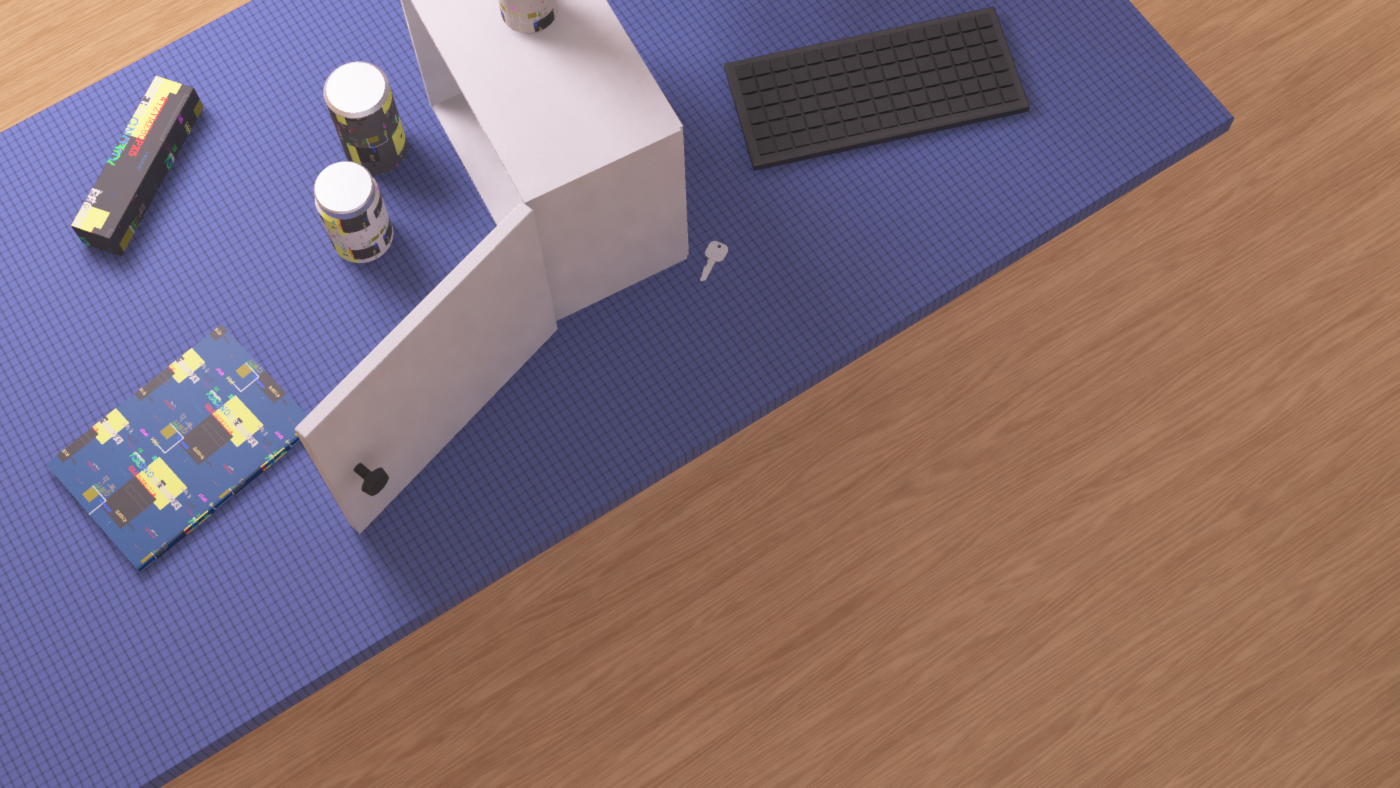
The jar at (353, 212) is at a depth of 182 cm.
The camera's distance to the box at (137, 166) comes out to 192 cm.
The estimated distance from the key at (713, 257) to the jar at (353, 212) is 37 cm.
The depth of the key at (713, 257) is 191 cm.
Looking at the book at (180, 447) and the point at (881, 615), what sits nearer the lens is the book at (180, 447).
